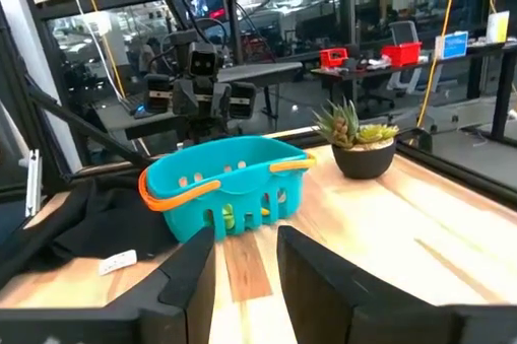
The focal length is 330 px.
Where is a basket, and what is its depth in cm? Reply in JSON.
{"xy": [223, 186], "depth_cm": 39.8}
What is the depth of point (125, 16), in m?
3.572
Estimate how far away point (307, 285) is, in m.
0.078
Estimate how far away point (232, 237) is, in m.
0.458
